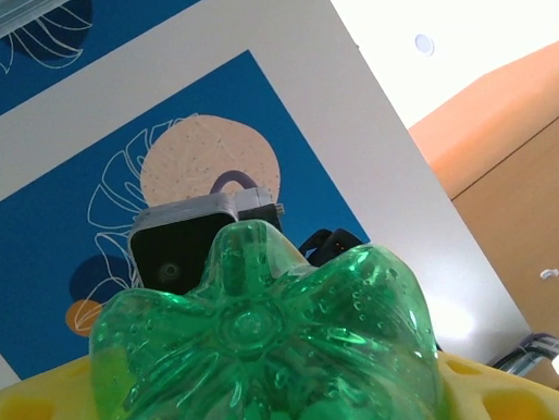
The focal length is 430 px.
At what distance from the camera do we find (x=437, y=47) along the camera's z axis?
2059mm

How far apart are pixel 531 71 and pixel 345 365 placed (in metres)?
1.583

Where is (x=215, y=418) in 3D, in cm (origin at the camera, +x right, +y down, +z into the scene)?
(-1.0, 3.2, 6.5)

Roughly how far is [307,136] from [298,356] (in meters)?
0.727

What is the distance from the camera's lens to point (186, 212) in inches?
6.49

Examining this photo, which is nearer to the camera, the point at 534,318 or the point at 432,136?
the point at 534,318

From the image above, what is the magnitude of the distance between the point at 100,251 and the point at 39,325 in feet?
0.486

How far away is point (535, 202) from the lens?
1.098 m

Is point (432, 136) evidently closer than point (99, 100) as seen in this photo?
No

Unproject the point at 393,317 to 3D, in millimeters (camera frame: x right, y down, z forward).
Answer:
(21, 20, 79)

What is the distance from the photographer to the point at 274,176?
0.765 m

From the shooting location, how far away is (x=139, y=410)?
0.221 ft

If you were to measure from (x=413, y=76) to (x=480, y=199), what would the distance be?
3.831ft

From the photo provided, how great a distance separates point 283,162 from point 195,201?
601 millimetres

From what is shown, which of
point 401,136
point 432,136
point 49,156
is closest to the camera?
point 49,156

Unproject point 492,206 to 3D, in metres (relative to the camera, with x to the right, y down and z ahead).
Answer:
(0.524, -0.009, 1.067)

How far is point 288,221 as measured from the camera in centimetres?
77.2

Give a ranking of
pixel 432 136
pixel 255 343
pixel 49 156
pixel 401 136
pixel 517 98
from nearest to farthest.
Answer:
1. pixel 255 343
2. pixel 49 156
3. pixel 401 136
4. pixel 517 98
5. pixel 432 136

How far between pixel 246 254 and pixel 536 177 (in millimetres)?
1212

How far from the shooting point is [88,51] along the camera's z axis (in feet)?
2.234

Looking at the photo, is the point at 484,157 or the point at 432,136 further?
the point at 432,136

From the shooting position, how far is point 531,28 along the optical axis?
194.9 centimetres

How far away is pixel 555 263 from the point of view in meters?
1.119
